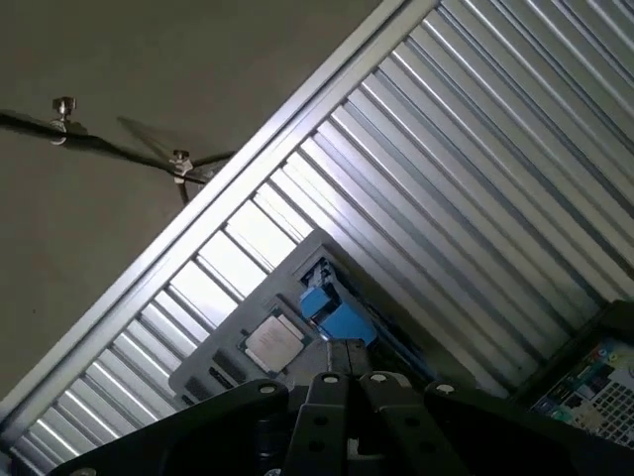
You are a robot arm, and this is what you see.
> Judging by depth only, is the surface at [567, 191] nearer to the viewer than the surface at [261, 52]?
yep
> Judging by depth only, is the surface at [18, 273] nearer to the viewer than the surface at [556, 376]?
nope
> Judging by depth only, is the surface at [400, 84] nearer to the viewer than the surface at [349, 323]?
nope
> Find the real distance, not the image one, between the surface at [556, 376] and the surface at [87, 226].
48.6 inches
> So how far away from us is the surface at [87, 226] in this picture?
46.1 inches
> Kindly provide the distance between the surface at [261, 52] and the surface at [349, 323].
43.3 inches
